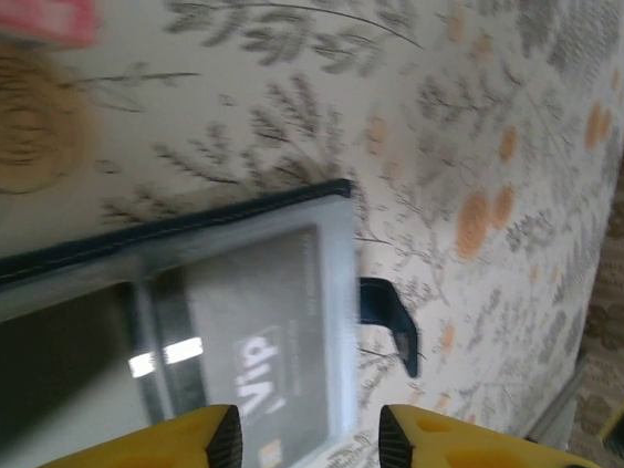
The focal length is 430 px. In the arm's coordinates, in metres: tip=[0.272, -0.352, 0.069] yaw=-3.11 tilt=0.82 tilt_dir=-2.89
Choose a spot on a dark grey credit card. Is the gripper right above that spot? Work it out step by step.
Dark grey credit card: pixel (248, 299)
Going straight down, the gripper lands at: (208, 363)
Error right in the picture ≈ 0.014 m
Error up in the picture ≈ 0.016 m
Picture right, in the arm's axes = (cos(yaw), sin(yaw)) = (cos(-3.11), sin(-3.11)) = (-1.000, -0.032)
Picture up, in the arm's axes = (-sin(yaw), cos(yaw)) = (0.032, -1.000)
Move = error right * picture right + error up * picture up = 0.014 * (-1.000, -0.032) + 0.016 * (0.032, -1.000) = (-0.013, -0.016) m
Target = tip + move = (0.272, -0.352) + (-0.013, -0.016) = (0.259, -0.368) m
Length of the move = sqrt((-0.013)^2 + (-0.016)^2) = 0.021 m
Lined up (within 0.02 m)? 0.021 >= 0.02, so no
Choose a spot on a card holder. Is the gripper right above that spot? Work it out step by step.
Card holder: pixel (91, 340)
Going straight down, the gripper lands at: (208, 363)
Error right in the picture ≈ -0.028 m
Error up in the picture ≈ 0.018 m
Picture right, in the arm's axes = (cos(yaw), sin(yaw)) = (cos(-3.11), sin(-3.11)) = (-1.000, -0.032)
Picture up, in the arm's axes = (-sin(yaw), cos(yaw)) = (0.032, -1.000)
Move = error right * picture right + error up * picture up = -0.028 * (-1.000, -0.032) + 0.018 * (0.032, -1.000) = (0.029, -0.017) m
Target = tip + move = (0.272, -0.352) + (0.029, -0.017) = (0.301, -0.369) m
Length of the move = sqrt(0.029^2 + (-0.017)^2) = 0.034 m
Lined up (within 0.02 m)? 0.034 >= 0.02, so no
